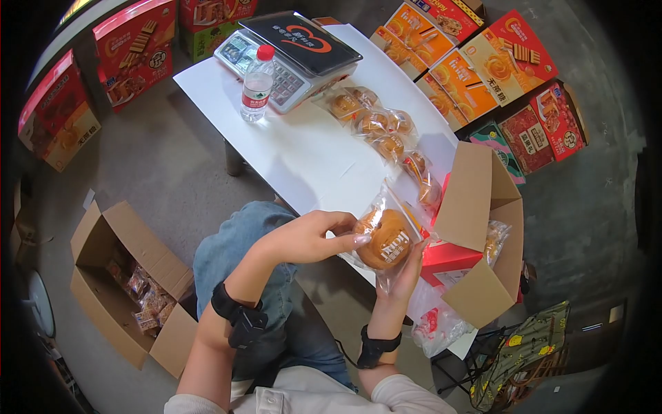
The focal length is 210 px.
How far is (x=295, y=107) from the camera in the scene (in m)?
0.495

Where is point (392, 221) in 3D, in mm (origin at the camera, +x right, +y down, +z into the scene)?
(75, 23, 244)

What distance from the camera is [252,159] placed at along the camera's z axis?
0.447 m

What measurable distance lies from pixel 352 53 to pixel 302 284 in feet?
2.954

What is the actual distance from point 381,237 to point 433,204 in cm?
43.1

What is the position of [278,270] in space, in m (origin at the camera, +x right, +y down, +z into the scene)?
(-0.078, 0.104, 0.304)

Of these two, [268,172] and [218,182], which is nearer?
[268,172]

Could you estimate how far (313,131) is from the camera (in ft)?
1.750

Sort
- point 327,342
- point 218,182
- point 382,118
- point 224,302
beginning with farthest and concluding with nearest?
point 218,182 > point 382,118 > point 327,342 > point 224,302

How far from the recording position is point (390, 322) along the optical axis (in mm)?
291

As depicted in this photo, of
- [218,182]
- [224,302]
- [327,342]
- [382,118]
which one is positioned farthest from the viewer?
[218,182]

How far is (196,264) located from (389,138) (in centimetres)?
55.2

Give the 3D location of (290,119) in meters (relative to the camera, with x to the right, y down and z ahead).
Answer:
(-0.103, -0.215, 0.515)

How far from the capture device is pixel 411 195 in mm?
596

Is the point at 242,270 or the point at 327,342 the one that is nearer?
the point at 242,270

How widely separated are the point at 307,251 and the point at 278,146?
1.080 feet

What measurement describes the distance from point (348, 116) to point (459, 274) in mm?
511

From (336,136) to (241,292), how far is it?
45.5cm

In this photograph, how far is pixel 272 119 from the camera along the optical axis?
49.3cm

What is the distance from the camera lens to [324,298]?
862 millimetres

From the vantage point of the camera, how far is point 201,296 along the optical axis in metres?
0.281

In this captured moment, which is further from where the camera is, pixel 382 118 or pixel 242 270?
pixel 382 118

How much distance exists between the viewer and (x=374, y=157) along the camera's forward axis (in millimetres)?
591
